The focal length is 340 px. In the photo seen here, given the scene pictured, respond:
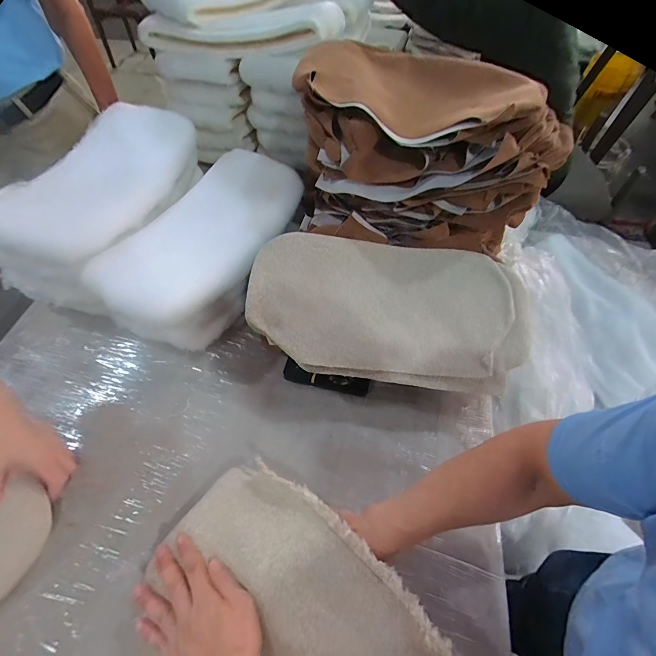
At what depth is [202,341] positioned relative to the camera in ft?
2.178

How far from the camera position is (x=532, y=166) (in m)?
0.588

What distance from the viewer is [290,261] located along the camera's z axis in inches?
24.80

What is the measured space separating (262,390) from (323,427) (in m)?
0.138

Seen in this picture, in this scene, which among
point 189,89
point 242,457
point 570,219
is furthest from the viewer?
point 570,219

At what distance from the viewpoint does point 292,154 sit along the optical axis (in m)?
0.938

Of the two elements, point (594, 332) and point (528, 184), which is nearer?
point (528, 184)

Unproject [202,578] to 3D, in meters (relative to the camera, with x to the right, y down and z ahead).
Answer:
(-0.159, 0.317, 0.430)

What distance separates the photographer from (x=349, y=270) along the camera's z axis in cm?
64.6

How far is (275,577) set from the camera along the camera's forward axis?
42.4 cm

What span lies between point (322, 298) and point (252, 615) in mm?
460

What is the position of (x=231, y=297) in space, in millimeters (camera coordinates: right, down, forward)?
(-196, -62, 687)

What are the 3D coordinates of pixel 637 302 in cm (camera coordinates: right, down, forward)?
(85.6, -7.2, 93.9)

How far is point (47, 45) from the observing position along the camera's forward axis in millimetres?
791

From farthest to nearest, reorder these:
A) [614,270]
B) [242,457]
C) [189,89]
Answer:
[614,270] > [189,89] > [242,457]

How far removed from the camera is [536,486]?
0.393 metres

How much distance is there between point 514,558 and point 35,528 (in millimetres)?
991

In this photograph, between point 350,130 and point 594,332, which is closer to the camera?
point 350,130

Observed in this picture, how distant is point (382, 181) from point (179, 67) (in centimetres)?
62.0

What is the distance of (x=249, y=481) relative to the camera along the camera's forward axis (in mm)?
512

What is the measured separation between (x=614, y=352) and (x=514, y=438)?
2.302 ft

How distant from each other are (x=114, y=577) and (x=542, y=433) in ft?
2.026

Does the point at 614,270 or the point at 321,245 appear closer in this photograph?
the point at 321,245
